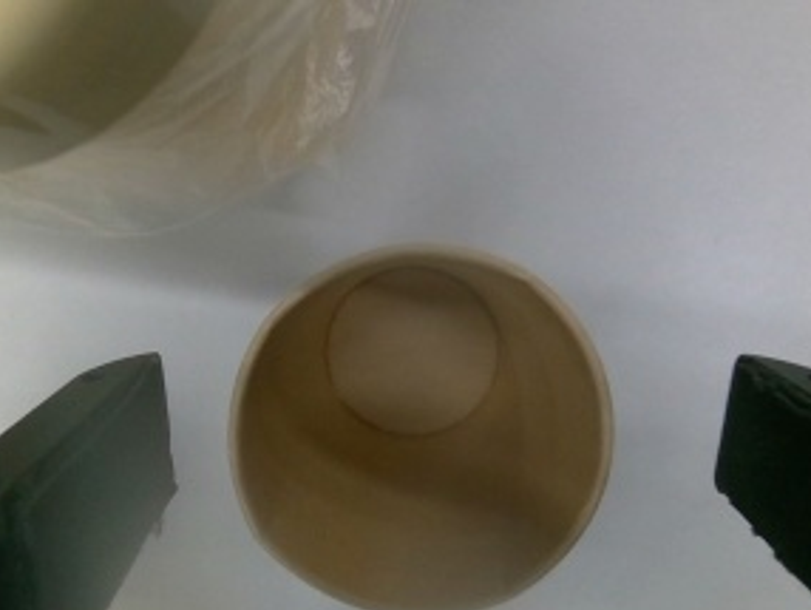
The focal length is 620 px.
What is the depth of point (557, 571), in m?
0.208
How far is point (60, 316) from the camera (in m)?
0.194
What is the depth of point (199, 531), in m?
0.207
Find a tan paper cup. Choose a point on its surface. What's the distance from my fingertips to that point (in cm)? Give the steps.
Where the fingertips would meet: at (435, 387), depth ~ 11.2 cm
Tan paper cup: at (423, 424), depth ~ 19.4 cm
Ahead = object depth - fingertip depth = 19.4 - 11.2 = 8.2 cm
Right of the fingertips ~ 0.3 cm
Down from the fingertips ~ 1.8 cm
Distance = sqrt(ahead**2 + right**2 + down**2) = sqrt(8.2**2 + 0.3**2 + 1.8**2) = 8.4 cm
